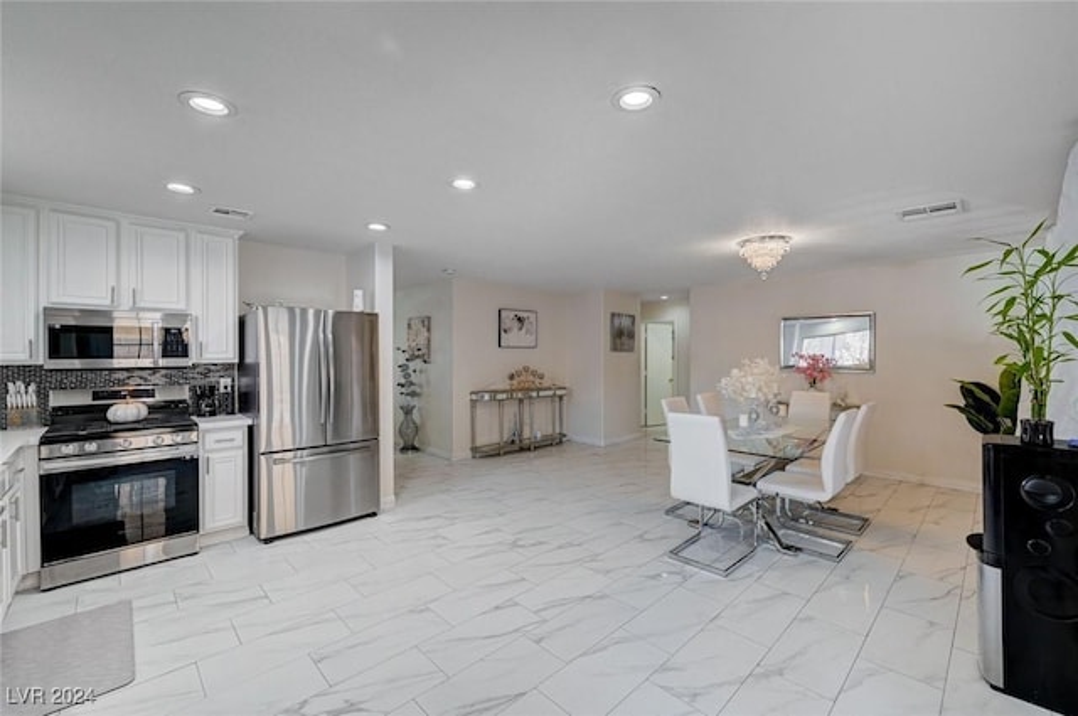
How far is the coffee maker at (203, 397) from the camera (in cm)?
386.9
